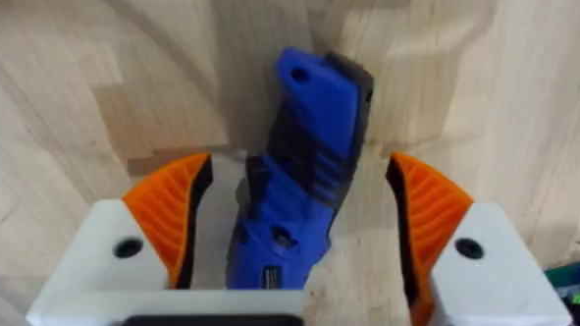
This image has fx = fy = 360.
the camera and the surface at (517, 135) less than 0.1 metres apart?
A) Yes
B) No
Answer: B)
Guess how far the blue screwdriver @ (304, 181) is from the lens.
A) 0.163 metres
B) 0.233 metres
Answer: A)
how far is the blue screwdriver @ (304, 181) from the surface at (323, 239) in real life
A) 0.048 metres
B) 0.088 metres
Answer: A)
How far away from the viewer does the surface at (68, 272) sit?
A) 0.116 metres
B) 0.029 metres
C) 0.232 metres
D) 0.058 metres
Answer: A)
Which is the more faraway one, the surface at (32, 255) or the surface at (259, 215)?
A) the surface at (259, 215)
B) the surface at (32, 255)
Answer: B)
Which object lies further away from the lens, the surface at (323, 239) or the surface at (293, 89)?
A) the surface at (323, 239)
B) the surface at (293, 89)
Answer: A)
